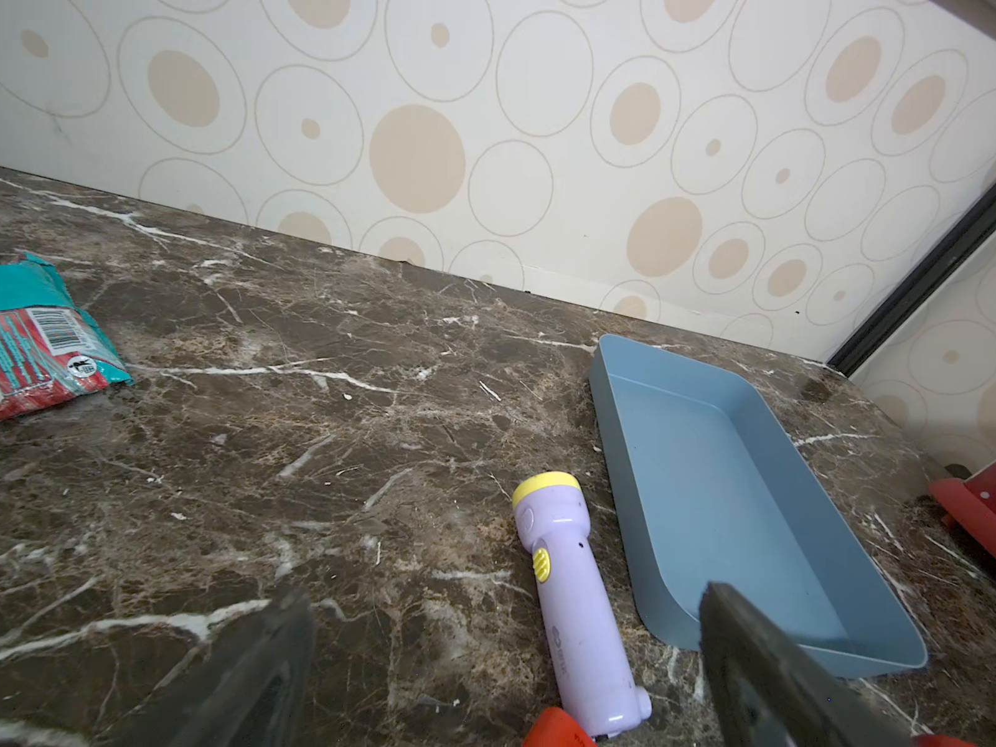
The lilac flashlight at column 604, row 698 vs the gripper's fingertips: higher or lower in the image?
Lower.

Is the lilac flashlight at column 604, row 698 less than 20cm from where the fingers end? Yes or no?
Yes.

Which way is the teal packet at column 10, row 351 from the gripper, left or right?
left

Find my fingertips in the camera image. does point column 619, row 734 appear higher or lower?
Lower.

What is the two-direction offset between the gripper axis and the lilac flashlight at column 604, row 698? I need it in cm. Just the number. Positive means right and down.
(4.5, 12.0)

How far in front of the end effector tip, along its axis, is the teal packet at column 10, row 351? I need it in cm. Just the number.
14.0

